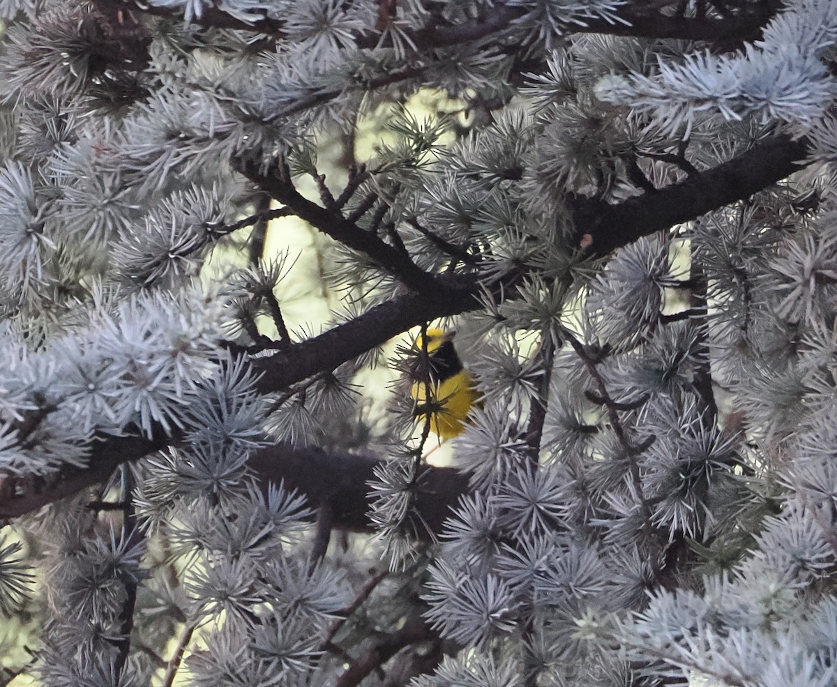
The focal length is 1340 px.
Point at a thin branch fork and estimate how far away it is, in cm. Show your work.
Position in the image: (342, 227)
Opposite edges: (239, 162), (436, 288)
Size in the image = √((436 - 239)² + (288 - 162)²) = 234 px
Real size ≈ 19.8 cm
Distance = focal length · real size / size in the image = 1340 · 19.8 / 234 = 113.4 cm
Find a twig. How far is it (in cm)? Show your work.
Position in the image: (356, 603)
Opposite edges: (323, 640), (384, 570)
Size in the image = √((384 - 323)² + (640 - 570)²) = 93 px
Real size ≈ 10.6 cm
Distance = focal length · real size / size in the image = 1340 · 10.6 / 93 = 152.7 cm
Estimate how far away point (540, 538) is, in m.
1.13
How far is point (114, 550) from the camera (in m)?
1.15
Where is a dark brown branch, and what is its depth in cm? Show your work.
Position in the image: (685, 196)
Opposite edges: (577, 236), (806, 151)
Size in the image = √((806 - 577)² + (236 - 151)²) = 244 px
Real size ≈ 21.7 cm
Distance = focal length · real size / size in the image = 1340 · 21.7 / 244 = 119.2 cm
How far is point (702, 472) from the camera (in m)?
1.21
